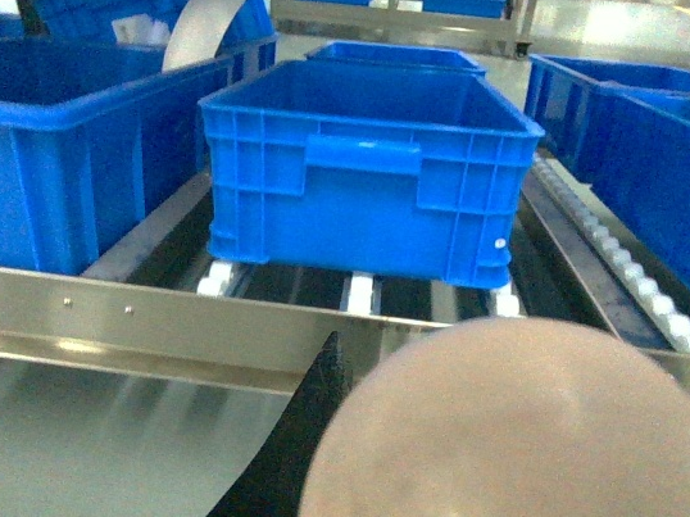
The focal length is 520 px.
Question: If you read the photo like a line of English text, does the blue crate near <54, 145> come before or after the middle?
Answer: Before

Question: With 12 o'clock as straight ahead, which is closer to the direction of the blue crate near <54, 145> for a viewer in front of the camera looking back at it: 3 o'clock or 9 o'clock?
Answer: 3 o'clock

